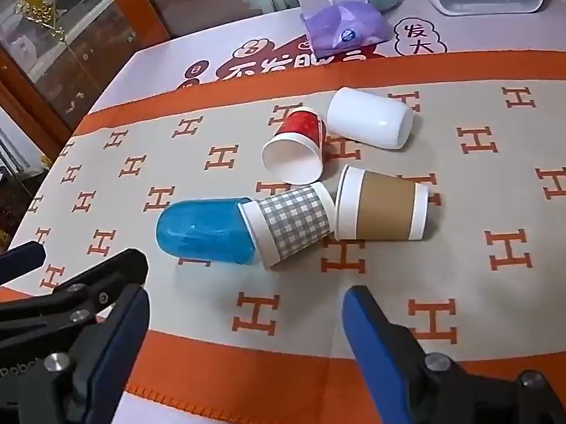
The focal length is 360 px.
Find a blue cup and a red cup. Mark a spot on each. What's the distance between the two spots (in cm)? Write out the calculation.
Blue cup: pixel (207, 230), depth ≈ 36.6 cm
Red cup: pixel (291, 154), depth ≈ 41.2 cm
Offset across the image ≈ 12.5 cm
Depth offset = 41.2 - 36.6 = 4.6 cm
Distance = √(offset across the image² + depth offset²) = √(12.5² + 4.6²) = 13.3 cm
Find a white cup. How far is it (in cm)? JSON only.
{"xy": [372, 120], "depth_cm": 38.6}
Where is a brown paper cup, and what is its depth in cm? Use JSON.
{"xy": [376, 207], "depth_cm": 30.8}
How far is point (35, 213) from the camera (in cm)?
63.1
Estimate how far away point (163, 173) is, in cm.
54.4
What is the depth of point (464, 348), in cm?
24.8
